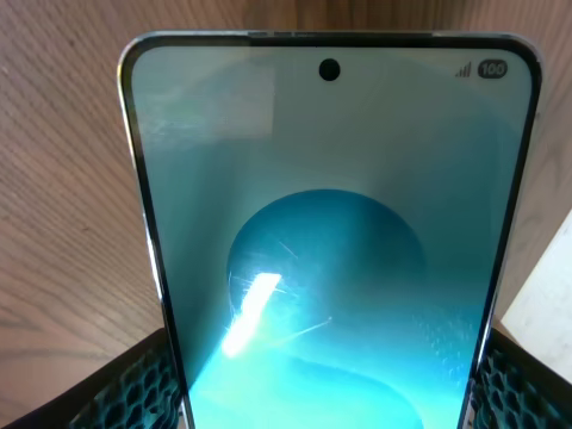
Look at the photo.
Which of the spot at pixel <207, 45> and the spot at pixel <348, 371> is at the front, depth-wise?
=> spot at pixel <207, 45>
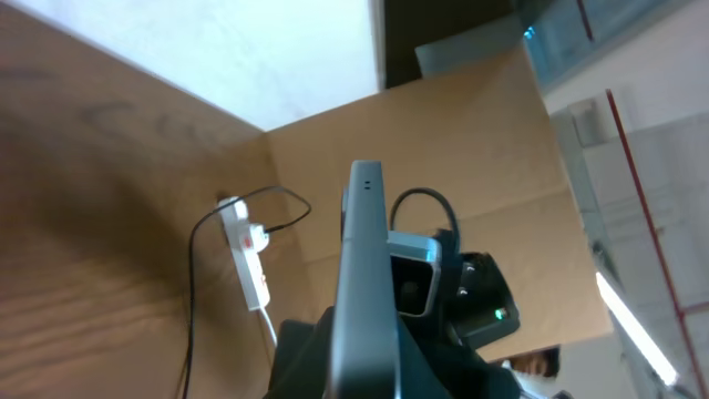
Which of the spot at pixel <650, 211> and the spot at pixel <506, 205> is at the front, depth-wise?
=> spot at pixel <506, 205>
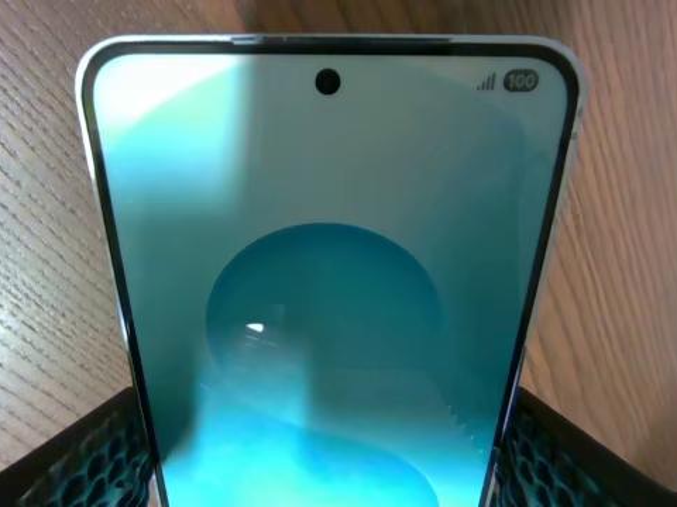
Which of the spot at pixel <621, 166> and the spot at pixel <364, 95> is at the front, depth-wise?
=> spot at pixel <364, 95>
